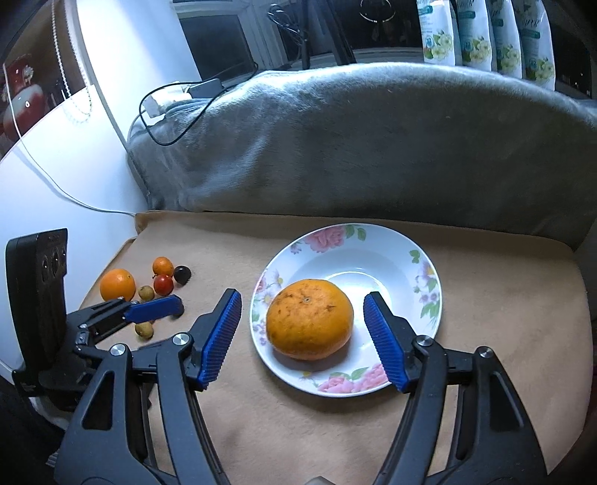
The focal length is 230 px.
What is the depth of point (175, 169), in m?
0.343
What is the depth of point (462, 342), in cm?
15.2
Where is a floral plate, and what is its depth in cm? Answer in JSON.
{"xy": [428, 298], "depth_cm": 17.3}
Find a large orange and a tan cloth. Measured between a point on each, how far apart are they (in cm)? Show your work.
Large orange: at (309, 318), depth ≈ 15.9 cm
Tan cloth: at (485, 335), depth ≈ 14.5 cm
Difference across the image ≈ 16.8 cm
Depth difference = 15.9 - 14.5 = 1.4 cm
Straight-line distance = √(difference across the image² + depth difference²) = √(16.8² + 1.4²) = 16.9 cm
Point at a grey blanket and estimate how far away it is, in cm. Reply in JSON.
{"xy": [355, 137], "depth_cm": 20.0}
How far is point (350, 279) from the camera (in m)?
0.233
